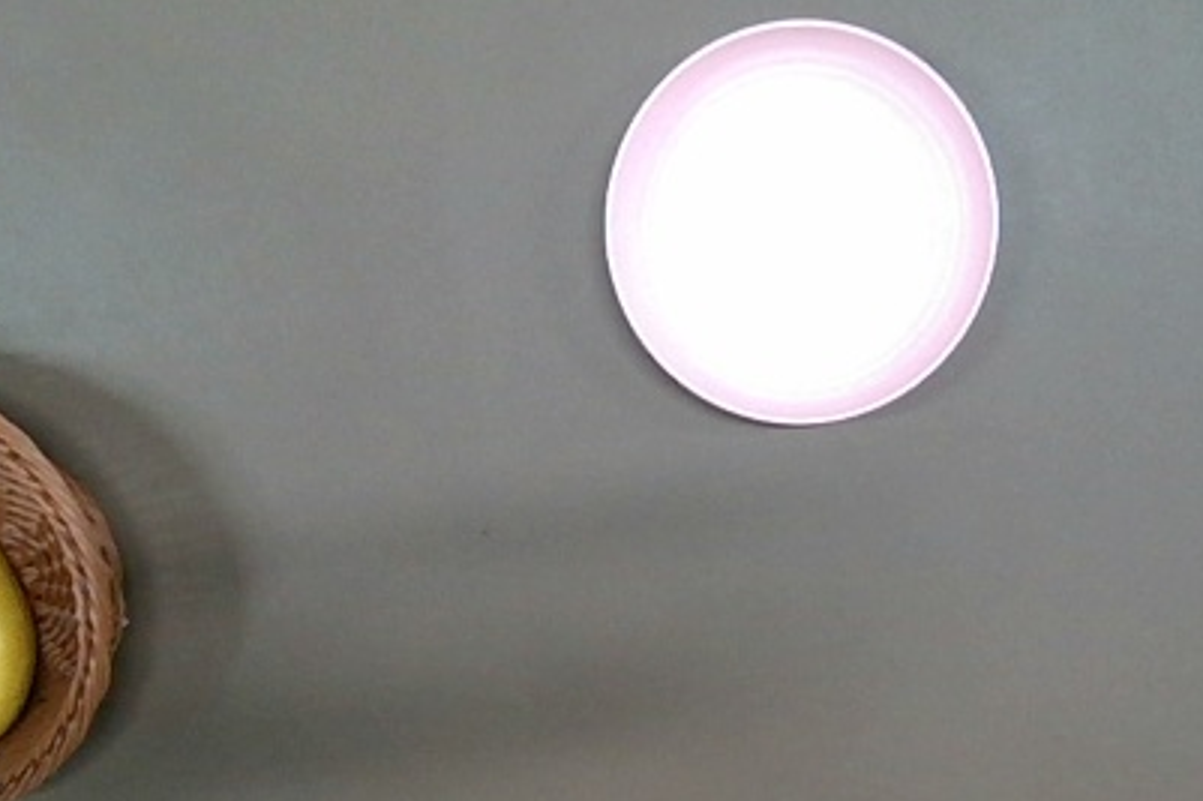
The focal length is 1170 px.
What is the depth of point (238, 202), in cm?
60.8
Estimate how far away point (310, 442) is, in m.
0.63
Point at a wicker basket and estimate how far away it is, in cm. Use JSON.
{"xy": [55, 535], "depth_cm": 57.5}
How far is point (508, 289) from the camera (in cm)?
61.2
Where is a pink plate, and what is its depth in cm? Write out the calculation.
Pixel: (802, 199)
Opposite edges: (802, 22), (802, 424)
Apparent size = 424 − 22 = 402 px
True size ≈ 19.7 cm
Depth = focal length × true size ÷ apparent size = 1170 × 19.7 ÷ 402 = 57.3 cm
